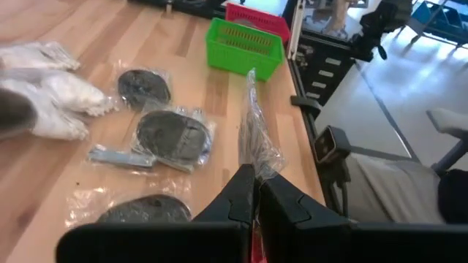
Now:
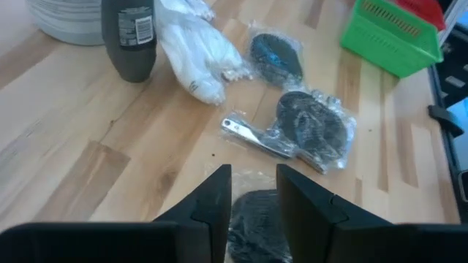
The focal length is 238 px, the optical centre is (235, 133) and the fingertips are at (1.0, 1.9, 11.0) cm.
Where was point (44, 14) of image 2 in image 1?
out of view
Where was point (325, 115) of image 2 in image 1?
[184, 125]
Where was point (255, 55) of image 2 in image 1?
[120, 89]
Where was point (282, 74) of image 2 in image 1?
[147, 101]
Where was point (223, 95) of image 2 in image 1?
[84, 129]
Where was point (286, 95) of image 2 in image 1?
[145, 116]
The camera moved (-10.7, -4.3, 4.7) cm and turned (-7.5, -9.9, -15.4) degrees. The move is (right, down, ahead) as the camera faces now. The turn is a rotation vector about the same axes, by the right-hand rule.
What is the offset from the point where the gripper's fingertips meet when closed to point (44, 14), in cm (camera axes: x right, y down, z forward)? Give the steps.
Same point in image 1: out of view, so can't triangulate
Depth ≈ 22.5 cm
Right of the camera ≈ -18.3 cm
Down from the camera ≈ -11.5 cm
Offset = (right, down, depth) - fingertips = (-18.3, -11.5, 22.5) - (1.0, 1.9, 11.0) = (-19.3, -13.4, 11.5) cm
Between the fingers? no
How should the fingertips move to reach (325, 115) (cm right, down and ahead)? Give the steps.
Same point in image 1: (184, 125)
Lens distortion: small
Corrected for the turn = (184, 125) rotated by (7.5, 9.9, 15.4) degrees = (233, 86)
Disparity in x = 233 - 325 = -92 px
Pixels from centre = 233 - 235 = -2 px
Depth = (focal length × move right - pixels from centre × move ahead) / disparity = (238 × (-10.7) - (-2) × 4.7) / (-92) = (-2546.6 - (-9.4)) / (-92) = -2537.2 / (-92) = 27.6 cm
Right of the camera = (x - centre x) × depth / focal length = (325 - 235) × 27.6 / 238 = 10.4 cm
Down from the camera = (y - centre y) × depth / focal length = (115 - 133) × 27.6 / 238 = -2.1 cm
Offset = (right, down, depth) - fingertips = (10.4, -2.1, 27.6) - (1.0, 1.9, 11.0) = (9.4, -4.0, 16.6) cm
Between the fingers? no
